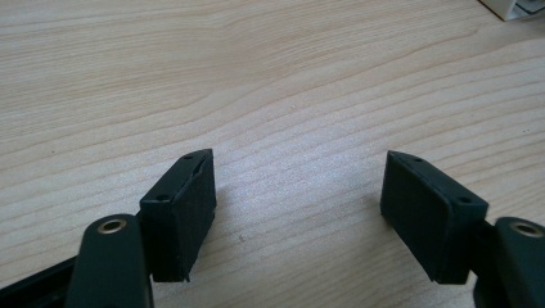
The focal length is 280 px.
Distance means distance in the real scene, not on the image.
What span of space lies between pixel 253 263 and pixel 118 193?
0.061 m

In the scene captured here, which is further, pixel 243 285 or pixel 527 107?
pixel 527 107

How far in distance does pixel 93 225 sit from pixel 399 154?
0.086 meters

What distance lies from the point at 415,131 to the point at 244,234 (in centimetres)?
8.9

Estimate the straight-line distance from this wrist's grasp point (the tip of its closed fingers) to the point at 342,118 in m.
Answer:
0.037

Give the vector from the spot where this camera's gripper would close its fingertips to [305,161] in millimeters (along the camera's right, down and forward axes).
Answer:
(4, -5, 6)

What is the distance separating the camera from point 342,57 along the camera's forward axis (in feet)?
0.491

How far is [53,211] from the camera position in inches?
4.24

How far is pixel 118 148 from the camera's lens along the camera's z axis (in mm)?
122

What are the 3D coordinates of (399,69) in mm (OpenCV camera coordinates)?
(66, -44, 146)

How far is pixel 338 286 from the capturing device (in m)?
0.095

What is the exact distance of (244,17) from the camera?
0.165m

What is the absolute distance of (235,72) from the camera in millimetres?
144

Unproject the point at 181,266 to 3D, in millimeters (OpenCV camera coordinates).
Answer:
(-22, 28, 68)

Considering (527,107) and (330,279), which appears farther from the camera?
(527,107)

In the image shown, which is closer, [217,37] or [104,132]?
[104,132]

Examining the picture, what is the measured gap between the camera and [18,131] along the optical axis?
12.5 centimetres

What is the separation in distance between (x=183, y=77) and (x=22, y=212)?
8.7cm

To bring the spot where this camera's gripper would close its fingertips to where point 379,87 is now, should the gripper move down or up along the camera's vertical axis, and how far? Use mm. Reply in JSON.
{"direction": "up", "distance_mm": 41}

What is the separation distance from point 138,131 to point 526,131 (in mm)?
177

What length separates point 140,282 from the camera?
0.049 m

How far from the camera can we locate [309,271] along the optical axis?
0.320 ft

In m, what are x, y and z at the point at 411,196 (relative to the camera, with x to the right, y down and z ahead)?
(0.039, 0.012, 0.077)

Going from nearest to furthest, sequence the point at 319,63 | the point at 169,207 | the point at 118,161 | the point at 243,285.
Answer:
1. the point at 169,207
2. the point at 243,285
3. the point at 118,161
4. the point at 319,63

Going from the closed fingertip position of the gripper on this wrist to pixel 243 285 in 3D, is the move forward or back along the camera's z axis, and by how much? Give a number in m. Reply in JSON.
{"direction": "back", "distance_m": 0.018}

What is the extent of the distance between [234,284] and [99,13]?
173 millimetres

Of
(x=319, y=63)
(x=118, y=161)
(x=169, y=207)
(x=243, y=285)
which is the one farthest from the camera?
(x=319, y=63)
